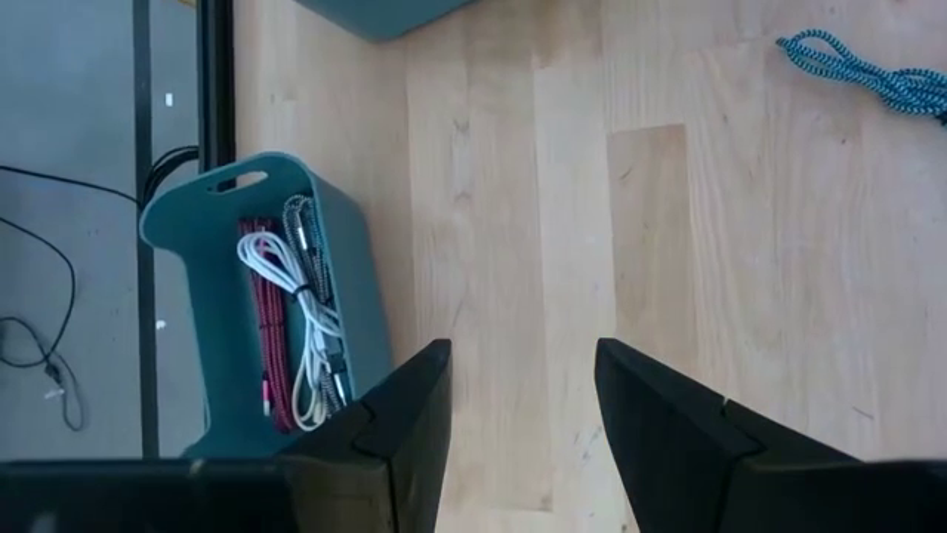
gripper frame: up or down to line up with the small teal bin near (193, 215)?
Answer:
down
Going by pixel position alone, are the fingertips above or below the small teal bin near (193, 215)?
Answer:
below
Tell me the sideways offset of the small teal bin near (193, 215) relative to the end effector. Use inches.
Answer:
left: 8.5 inches
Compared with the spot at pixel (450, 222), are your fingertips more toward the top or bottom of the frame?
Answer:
bottom
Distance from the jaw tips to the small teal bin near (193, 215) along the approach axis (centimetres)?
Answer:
about 24.1 centimetres
